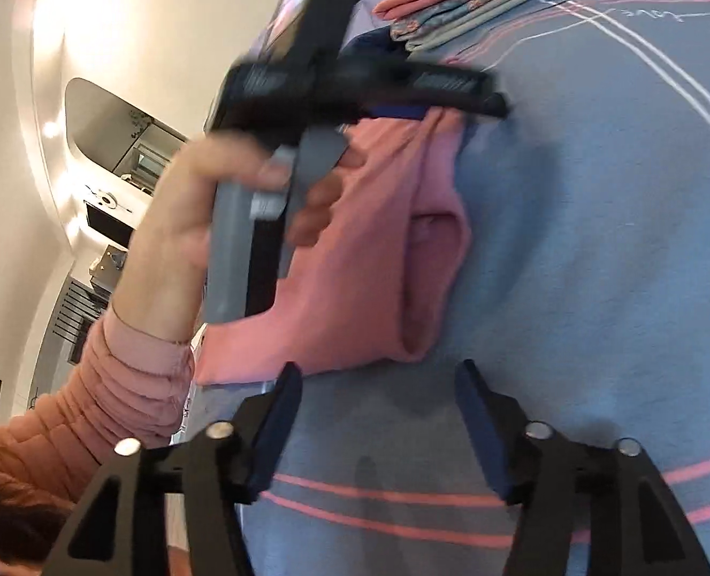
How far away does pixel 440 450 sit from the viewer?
10.9cm

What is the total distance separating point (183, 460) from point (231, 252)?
0.11 meters

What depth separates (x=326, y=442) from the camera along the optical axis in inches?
6.15

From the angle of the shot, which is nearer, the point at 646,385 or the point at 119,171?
the point at 646,385

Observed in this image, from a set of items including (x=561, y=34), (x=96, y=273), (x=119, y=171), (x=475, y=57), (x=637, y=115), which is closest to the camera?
(x=637, y=115)

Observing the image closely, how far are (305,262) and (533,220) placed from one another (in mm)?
185

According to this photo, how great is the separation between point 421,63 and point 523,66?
0.358 feet

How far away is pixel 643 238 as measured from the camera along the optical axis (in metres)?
0.08

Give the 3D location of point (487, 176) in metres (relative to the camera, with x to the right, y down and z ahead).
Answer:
(0.067, -0.057, 0.153)

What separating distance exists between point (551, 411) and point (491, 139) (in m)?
0.15

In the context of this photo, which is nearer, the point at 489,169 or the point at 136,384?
the point at 489,169

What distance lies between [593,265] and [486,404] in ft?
0.20

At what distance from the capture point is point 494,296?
12.2cm

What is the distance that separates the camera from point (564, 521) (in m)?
0.04

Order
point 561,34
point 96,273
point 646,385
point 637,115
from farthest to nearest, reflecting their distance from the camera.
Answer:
point 96,273
point 561,34
point 637,115
point 646,385

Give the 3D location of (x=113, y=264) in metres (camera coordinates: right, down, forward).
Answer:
(-3.539, -0.321, 3.856)

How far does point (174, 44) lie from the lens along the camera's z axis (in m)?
1.21

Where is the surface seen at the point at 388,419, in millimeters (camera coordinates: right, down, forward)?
(14, 57, 135)

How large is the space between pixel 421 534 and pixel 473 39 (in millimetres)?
386

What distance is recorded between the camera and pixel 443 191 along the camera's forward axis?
161mm

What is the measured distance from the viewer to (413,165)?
19.0 centimetres

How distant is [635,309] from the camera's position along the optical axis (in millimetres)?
75

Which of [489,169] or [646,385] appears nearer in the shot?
[646,385]
